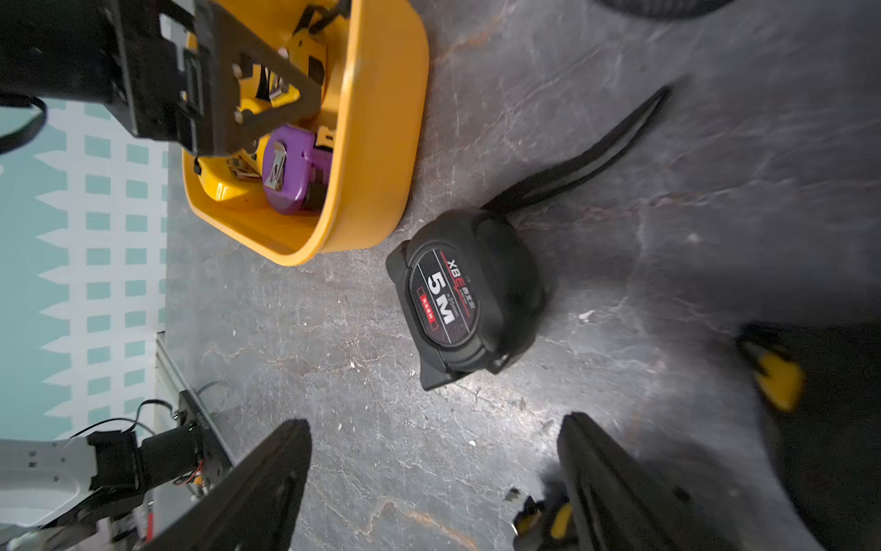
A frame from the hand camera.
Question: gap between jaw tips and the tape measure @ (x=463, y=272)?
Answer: about 0.058 metres

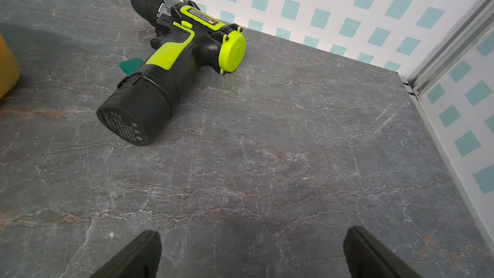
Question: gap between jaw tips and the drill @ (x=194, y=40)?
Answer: about 0.229 metres

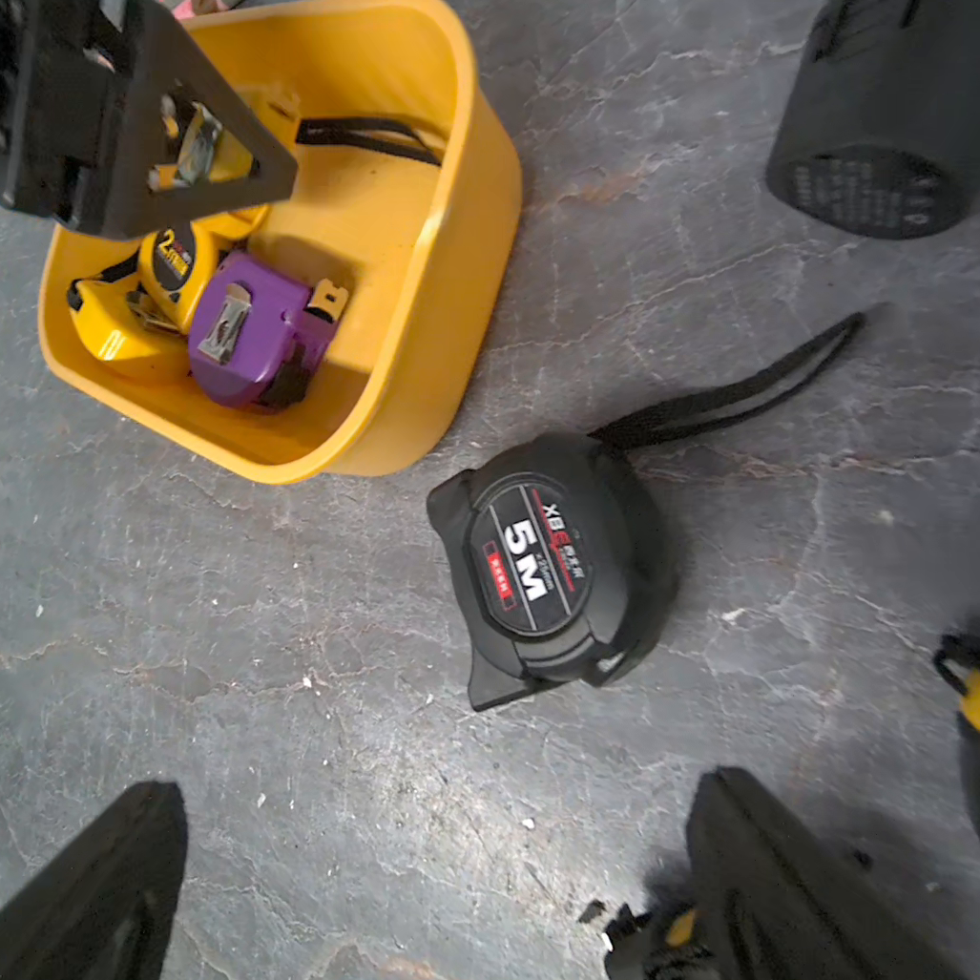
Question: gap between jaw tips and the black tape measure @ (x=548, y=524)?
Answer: about 0.100 metres

